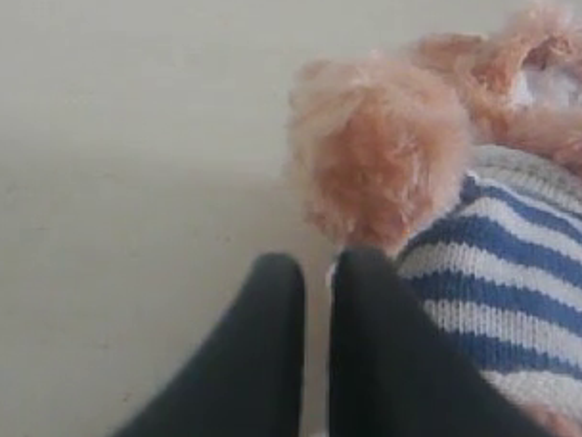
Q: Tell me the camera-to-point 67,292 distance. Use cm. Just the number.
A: 37.3
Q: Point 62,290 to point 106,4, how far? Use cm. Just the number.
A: 23.6
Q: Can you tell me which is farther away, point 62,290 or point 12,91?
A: point 12,91
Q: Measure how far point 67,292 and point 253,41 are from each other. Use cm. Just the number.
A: 21.0
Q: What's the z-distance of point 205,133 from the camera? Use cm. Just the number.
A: 45.5
